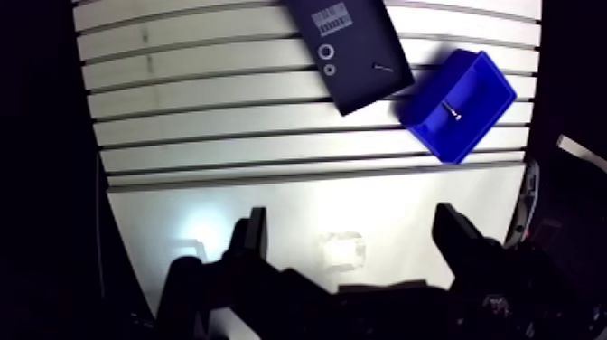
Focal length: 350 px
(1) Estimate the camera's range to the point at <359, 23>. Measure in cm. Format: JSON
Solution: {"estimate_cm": 46.6}
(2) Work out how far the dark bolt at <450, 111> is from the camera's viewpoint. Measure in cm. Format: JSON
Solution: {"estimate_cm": 52.5}
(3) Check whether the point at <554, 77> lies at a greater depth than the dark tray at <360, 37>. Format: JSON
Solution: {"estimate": true}
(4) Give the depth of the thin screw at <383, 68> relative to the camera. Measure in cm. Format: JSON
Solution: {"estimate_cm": 49.1}
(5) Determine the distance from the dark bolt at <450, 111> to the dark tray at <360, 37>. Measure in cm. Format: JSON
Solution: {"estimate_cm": 19.5}
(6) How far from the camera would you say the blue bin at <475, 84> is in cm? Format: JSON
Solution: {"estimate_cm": 51.5}
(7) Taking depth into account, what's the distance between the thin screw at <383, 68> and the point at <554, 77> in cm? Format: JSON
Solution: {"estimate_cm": 170.1}
